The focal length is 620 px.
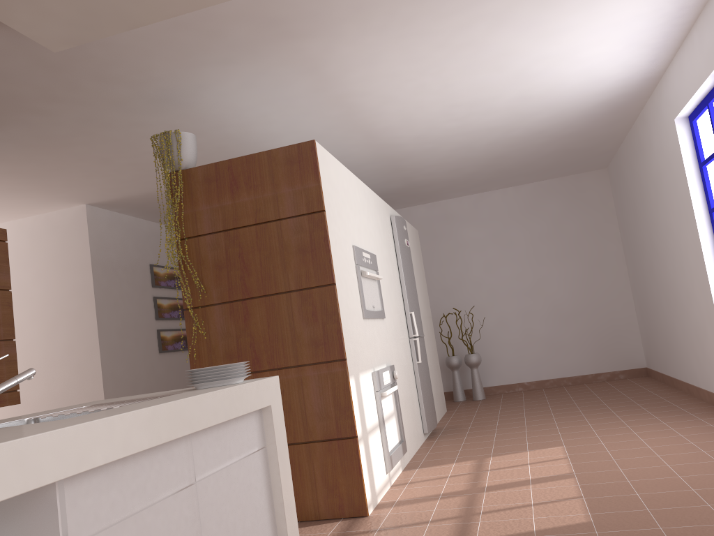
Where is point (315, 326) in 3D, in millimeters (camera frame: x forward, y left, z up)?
(3289, 221, -310)

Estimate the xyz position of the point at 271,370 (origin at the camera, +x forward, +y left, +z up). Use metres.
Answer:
(3.34, 0.46, -0.56)

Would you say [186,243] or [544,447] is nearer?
[186,243]

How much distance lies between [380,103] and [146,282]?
345cm

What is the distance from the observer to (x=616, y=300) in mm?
7323

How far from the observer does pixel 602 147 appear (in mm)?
6454

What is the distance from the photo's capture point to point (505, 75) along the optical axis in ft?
13.6

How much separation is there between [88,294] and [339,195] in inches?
123

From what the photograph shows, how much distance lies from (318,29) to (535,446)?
3.02 m

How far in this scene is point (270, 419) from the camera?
229 cm

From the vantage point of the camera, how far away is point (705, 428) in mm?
4005

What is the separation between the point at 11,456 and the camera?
1.13m

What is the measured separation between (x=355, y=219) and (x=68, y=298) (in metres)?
3.19

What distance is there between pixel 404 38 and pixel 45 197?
11.8 feet

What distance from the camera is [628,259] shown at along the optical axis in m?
7.13

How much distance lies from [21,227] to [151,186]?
4.81 ft

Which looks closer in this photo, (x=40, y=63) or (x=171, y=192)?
(x=40, y=63)

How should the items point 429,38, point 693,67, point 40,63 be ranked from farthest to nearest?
point 693,67
point 429,38
point 40,63

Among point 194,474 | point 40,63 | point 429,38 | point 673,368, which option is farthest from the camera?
point 673,368

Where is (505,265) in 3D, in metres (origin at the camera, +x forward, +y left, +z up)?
(7.67, -1.85, 0.03)

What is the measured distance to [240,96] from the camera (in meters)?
3.88

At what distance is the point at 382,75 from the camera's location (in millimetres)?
3880
